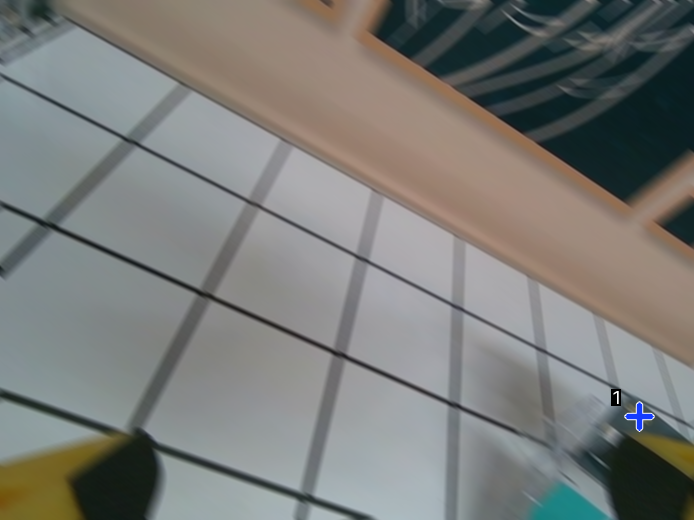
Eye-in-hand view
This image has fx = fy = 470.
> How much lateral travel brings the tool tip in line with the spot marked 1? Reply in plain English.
About 15.9 centimeters to the right.
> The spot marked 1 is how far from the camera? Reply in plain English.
Close to 28.4 centimeters.
